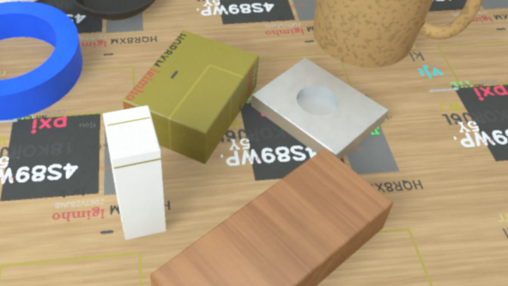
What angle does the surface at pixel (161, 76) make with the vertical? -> 90°
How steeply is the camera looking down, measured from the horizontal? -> 50°
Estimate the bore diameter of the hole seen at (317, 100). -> 29mm
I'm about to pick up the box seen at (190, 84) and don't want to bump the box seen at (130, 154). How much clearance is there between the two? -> 32mm
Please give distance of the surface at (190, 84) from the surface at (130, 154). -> 110mm
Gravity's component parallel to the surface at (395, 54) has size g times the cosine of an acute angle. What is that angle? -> 5°
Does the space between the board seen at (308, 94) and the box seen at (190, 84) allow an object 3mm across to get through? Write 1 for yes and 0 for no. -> 1
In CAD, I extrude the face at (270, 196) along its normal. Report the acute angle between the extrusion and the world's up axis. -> 0°
